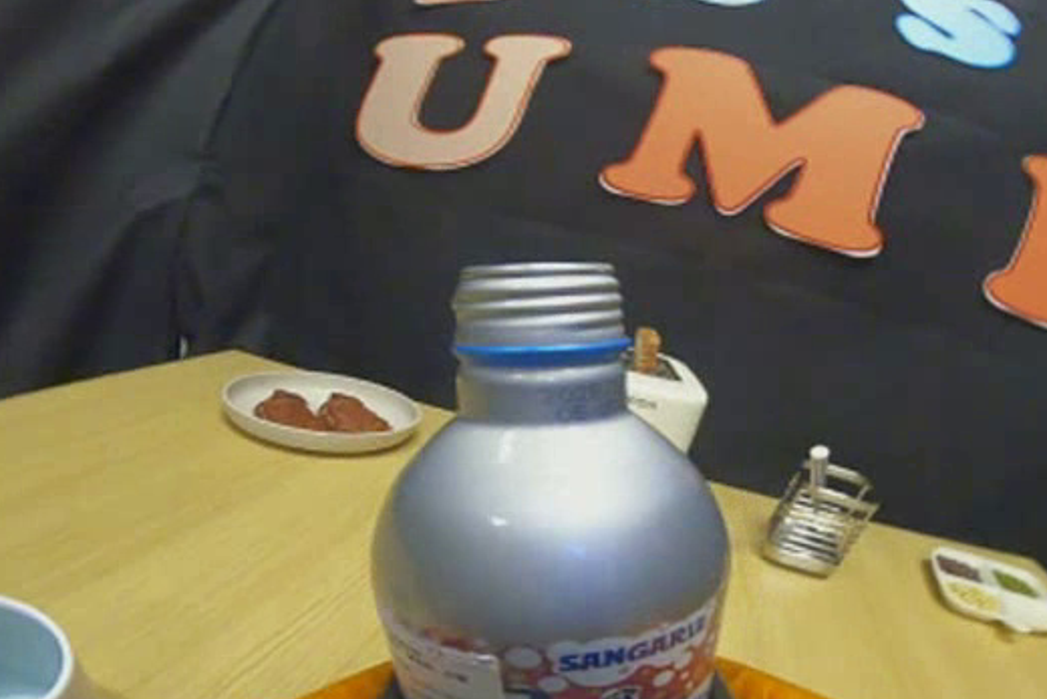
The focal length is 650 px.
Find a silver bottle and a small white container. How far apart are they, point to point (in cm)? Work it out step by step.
Silver bottle: at (554, 579), depth ≈ 9.8 cm
Small white container: at (667, 393), depth ≈ 58.5 cm
Gap across the image ≈ 12.9 cm
Depth gap = 58.5 − 9.8 = 48.7 cm
Straight-line distance = √(gap across the image² + depth gap²) = √(12.9² + 48.7²) = 50.4 cm
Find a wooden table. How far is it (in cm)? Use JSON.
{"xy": [117, 496], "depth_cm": 41.5}
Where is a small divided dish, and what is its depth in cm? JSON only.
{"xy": [997, 591], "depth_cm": 59.1}
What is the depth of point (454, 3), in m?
0.830
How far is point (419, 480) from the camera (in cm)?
11.2
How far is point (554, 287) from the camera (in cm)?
10.3
